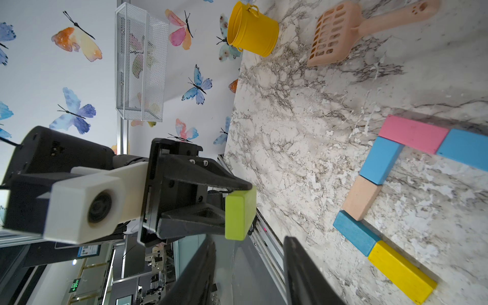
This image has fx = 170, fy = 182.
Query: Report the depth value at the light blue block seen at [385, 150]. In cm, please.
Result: 23.0 cm
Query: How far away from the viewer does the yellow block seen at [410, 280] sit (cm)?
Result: 20.3 cm
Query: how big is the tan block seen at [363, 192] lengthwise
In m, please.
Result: 0.058 m
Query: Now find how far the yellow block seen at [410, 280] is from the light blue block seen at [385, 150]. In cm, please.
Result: 14.7 cm
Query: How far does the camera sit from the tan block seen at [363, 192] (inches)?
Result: 9.9 in
